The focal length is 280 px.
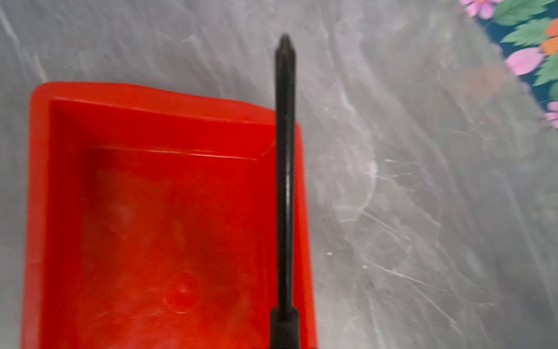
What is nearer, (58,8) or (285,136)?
(285,136)

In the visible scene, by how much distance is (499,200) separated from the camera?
1.184 ft

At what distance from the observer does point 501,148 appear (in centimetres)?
38.9

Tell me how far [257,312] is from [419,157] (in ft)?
0.766

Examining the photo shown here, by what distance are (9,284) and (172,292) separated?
0.266 ft

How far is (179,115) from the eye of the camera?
0.155m

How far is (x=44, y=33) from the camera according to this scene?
189 millimetres

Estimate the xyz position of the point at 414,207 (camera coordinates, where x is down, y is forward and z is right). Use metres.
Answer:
(0.033, 0.290, 0.142)

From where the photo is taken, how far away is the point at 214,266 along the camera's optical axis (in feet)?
0.632

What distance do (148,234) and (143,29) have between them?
0.136m

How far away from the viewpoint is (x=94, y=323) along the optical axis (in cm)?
15.8

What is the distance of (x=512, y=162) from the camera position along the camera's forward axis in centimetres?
39.4

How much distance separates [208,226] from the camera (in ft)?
0.649

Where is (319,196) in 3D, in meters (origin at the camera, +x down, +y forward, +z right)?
(0.019, 0.244, 0.035)

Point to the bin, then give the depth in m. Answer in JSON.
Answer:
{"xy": [42, 255], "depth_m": 0.115}

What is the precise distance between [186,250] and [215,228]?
0.023m

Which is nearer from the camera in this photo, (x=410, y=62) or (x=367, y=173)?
(x=367, y=173)

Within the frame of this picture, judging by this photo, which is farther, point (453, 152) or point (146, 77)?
point (453, 152)

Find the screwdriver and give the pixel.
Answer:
[285,189]
